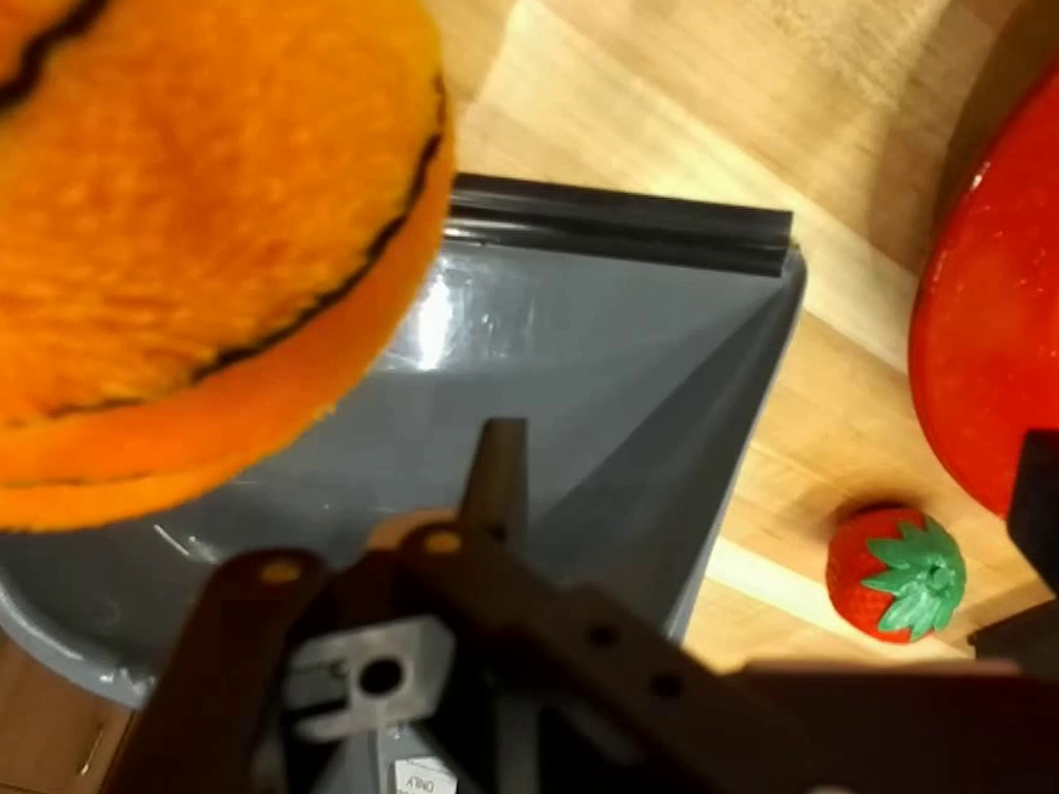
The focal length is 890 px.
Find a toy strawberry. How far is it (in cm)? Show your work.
Pixel: (896, 582)
Endpoints: (827, 564), (966, 583)
Span in pixels = sqrt((966 - 827)^2 + (583 - 564)^2) = 140 px
True span ≈ 4.3 cm
Distance from the camera = focal length * true span / span in pixels = 890 * 4.3 / 140 = 27.3 cm
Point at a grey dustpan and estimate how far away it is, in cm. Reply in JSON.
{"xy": [611, 344], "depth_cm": 24.3}
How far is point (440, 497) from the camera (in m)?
0.312
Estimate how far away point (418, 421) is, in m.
0.278
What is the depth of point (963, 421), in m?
0.230
